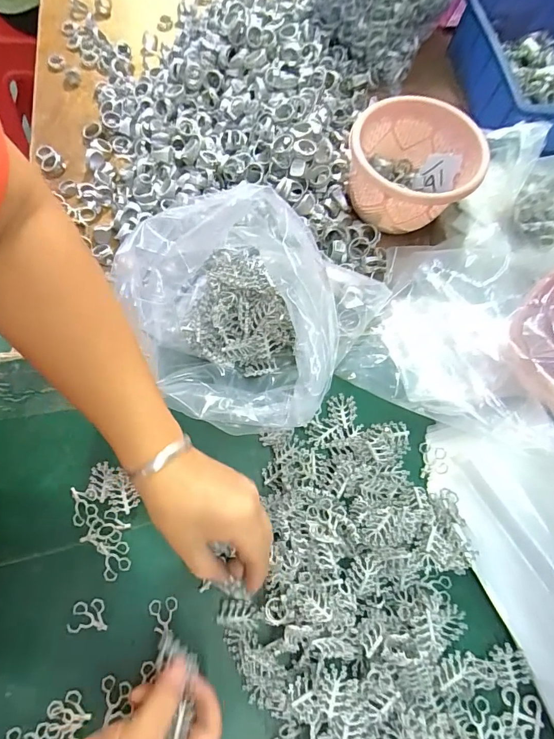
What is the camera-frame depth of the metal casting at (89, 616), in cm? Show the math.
Opposite edges: (66, 626), (107, 626)
Physical size across the view ≈ 3.6 cm
Size in pixels = 107 - 66 = 41 px
Focal length ≈ 400 px
Distance = focal length * physical size / size in pixels = 400 * 3.6 / 41 = 35.1 cm
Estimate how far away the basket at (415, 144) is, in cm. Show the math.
Opposite edges: (350, 164), (488, 164)
Physical size across the view ≈ 16.4 cm
Size in pixels = 488 - 350 = 138 px
Distance = focal length * physical size / size in pixels = 400 * 16.4 / 138 = 47.5 cm
